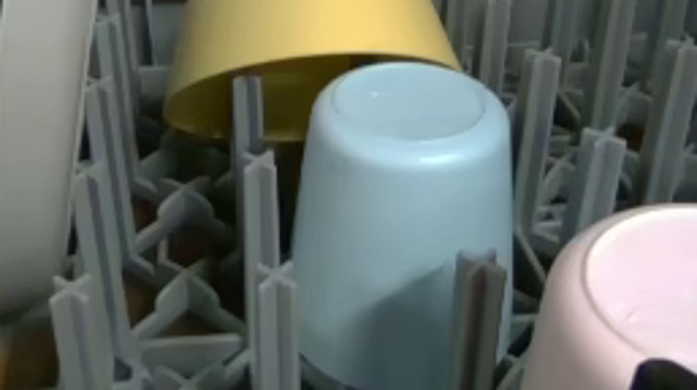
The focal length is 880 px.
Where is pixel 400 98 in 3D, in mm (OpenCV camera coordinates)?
(14, -29, 268)

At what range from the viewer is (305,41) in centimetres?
29.5

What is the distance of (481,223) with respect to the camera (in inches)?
10.37

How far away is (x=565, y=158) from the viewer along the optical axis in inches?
15.91

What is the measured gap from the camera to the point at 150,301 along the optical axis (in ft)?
1.103

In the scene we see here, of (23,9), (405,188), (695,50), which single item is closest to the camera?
(23,9)

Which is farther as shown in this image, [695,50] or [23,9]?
[695,50]

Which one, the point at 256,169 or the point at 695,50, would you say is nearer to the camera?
the point at 256,169

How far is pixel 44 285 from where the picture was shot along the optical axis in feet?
0.815

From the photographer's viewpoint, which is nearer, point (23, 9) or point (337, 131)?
point (23, 9)

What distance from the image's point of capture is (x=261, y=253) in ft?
0.949

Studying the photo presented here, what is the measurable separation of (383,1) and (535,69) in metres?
0.063

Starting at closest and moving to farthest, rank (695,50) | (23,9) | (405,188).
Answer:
1. (23,9)
2. (405,188)
3. (695,50)

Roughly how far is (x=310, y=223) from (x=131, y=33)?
7.84 inches

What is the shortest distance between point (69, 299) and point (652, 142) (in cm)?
24.6

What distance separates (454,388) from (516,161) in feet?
0.401

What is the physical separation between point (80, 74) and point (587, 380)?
0.454 feet

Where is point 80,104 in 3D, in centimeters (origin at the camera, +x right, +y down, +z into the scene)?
(-7.2, -2.4, 22.7)

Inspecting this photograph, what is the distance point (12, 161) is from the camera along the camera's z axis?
0.224 meters

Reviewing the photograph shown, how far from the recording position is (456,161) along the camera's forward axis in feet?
0.830

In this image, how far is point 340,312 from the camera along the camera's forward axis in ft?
0.908

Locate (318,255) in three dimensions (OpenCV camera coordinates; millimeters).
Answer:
(-10, 18, 274)

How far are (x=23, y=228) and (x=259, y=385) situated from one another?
3.05 inches
